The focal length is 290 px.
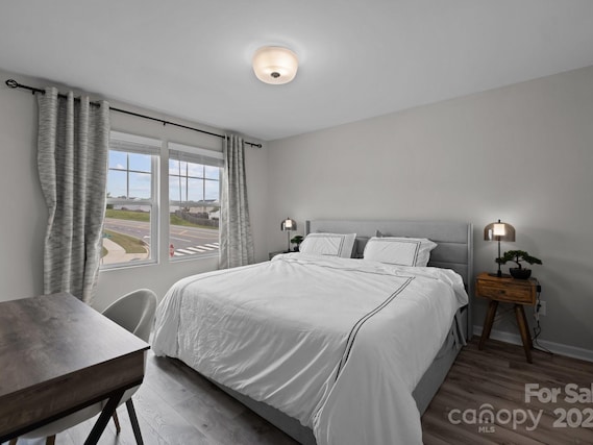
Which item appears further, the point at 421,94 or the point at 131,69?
the point at 421,94

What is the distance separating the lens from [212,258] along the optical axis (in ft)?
13.6

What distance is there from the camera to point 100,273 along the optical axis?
121 inches

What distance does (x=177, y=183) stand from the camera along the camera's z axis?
3787 millimetres

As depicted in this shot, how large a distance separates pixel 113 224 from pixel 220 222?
1.33 m

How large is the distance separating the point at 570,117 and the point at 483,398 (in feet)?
8.06

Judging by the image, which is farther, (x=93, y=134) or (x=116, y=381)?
(x=93, y=134)

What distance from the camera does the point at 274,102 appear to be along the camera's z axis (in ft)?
10.6

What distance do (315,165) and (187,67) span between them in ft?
7.37

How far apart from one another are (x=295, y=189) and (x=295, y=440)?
3.45 meters

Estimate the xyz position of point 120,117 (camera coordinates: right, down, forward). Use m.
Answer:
(-1.96, -1.17, 3.21)

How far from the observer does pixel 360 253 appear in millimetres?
3582

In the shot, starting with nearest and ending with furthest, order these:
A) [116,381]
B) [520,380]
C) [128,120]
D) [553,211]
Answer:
[116,381]
[520,380]
[553,211]
[128,120]

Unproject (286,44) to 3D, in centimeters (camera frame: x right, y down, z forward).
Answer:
(-8, -132, 213)

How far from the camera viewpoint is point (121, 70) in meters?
2.52

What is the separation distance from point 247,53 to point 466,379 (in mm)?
3011

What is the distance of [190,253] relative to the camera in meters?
3.94

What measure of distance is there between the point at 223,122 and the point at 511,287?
12.1 feet

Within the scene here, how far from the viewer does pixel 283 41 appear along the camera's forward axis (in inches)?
82.6

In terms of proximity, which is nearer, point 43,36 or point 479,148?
point 43,36

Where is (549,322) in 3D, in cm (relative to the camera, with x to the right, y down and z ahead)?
(231, 91, 260)

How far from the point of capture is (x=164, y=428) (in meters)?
1.68

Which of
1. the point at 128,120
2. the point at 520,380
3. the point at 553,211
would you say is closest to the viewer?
the point at 520,380
